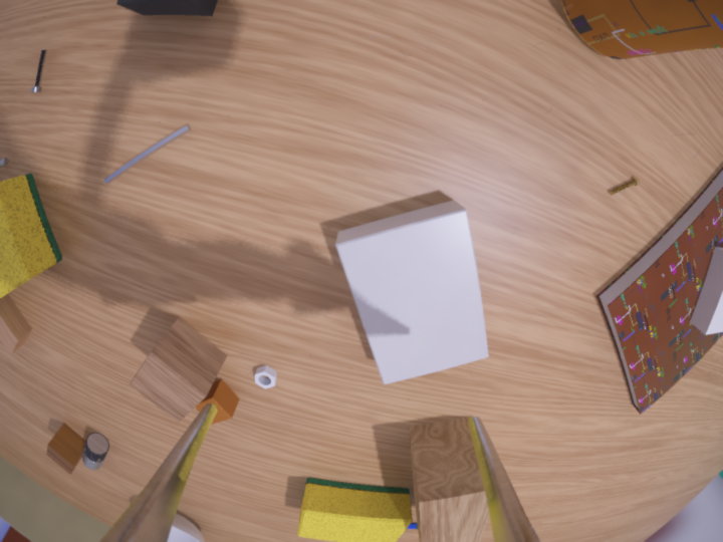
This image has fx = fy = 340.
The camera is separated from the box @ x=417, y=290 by 16.2 cm.
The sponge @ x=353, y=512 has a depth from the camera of 23.1 cm.
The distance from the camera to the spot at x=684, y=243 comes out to 15.9 cm.
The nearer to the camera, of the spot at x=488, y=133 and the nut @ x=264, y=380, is the spot at x=488, y=133.
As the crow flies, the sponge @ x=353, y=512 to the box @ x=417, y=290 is 20.2 cm.
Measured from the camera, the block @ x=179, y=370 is 16.6 cm away.
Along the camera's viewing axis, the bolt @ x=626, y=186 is 15.8 cm out.
